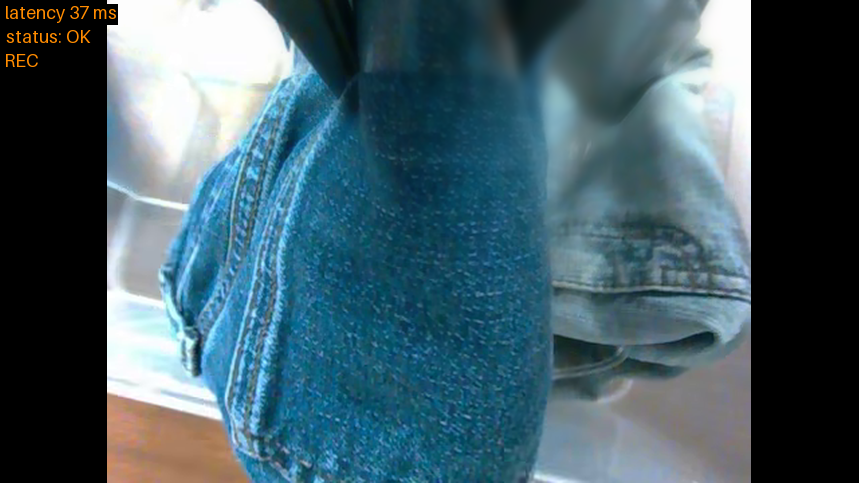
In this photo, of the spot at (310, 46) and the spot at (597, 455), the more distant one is the spot at (597, 455).
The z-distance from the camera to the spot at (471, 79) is 7.0cm.
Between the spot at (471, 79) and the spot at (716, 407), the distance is 29.5cm.
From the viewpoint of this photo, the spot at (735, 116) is 29.6cm away.
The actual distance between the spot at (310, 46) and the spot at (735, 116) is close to 32.6cm.
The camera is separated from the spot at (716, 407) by 27.3cm.
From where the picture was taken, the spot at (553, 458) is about 27.3cm away.
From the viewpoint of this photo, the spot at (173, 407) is 29.2cm away.
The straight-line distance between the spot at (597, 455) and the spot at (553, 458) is 2.7cm.
